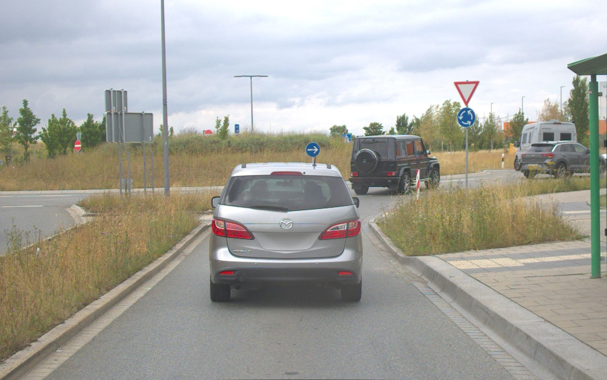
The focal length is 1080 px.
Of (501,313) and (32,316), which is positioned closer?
(32,316)

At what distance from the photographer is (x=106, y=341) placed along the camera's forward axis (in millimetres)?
9515

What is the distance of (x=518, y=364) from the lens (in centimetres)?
846

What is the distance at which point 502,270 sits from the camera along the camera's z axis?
14.1 meters

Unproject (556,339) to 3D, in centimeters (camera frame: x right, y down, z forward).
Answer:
(203, 121, 863)

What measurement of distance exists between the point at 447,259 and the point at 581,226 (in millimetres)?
6014

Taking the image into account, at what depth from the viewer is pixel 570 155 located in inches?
1731

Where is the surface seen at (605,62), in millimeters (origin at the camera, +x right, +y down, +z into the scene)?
(3144, -1265, 11186)

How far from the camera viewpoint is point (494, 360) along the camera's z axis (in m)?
8.71

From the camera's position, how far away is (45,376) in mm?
8024

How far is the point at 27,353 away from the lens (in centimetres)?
839

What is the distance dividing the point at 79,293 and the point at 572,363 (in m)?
5.36

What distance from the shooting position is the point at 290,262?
11.6 meters

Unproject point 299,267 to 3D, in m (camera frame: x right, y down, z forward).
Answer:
(-0.03, 0.85, 11.51)

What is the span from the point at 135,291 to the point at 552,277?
497 cm

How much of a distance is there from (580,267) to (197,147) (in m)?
36.4

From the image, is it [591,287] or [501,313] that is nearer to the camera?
[501,313]

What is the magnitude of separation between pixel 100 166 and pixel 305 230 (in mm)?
36931

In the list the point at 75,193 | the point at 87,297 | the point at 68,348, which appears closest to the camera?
the point at 68,348

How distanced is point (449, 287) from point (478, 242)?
167 inches

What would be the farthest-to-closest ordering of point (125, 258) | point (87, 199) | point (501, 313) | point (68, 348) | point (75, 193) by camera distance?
1. point (75, 193)
2. point (87, 199)
3. point (125, 258)
4. point (501, 313)
5. point (68, 348)

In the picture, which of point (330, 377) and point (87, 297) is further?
point (87, 297)

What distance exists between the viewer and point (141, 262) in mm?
15328
